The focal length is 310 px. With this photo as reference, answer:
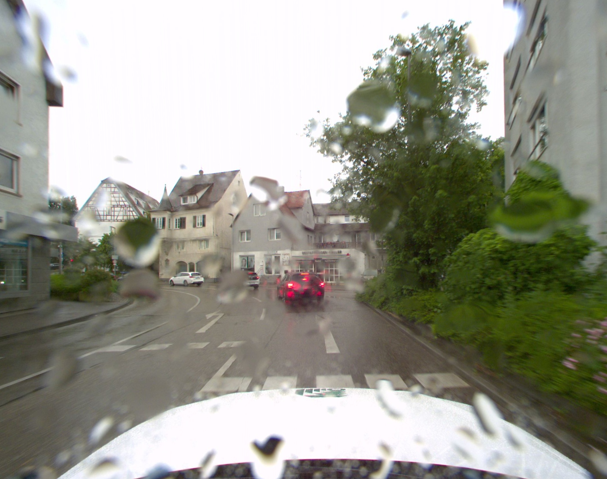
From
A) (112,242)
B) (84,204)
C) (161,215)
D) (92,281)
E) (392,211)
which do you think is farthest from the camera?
(84,204)

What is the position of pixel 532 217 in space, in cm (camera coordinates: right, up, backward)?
(401, 37, -534)

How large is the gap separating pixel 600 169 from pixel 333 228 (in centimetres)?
3714

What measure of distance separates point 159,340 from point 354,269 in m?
25.8

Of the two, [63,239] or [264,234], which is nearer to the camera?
[63,239]

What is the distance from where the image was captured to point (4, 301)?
11563 millimetres

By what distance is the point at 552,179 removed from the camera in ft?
21.5

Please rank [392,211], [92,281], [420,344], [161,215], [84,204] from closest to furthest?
[420,344], [392,211], [92,281], [161,215], [84,204]

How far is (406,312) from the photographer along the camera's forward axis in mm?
7692

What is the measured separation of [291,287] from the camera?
42.2 feet

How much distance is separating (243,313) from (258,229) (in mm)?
25188

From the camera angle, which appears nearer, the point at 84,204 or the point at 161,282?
the point at 161,282

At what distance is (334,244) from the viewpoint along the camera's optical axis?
137 feet

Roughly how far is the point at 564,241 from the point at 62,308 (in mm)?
17121

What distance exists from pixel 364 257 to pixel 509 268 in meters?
33.4

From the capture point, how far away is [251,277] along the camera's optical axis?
26.3m

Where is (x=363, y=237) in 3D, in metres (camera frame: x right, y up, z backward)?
(8.24, 0.16, -42.11)

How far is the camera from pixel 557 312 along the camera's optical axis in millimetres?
3330

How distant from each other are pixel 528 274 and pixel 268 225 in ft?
105

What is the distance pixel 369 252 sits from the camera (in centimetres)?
4182

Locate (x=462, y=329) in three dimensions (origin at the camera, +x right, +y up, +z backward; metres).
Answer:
(2.54, -1.41, -4.72)

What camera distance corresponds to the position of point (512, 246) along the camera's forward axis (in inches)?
199
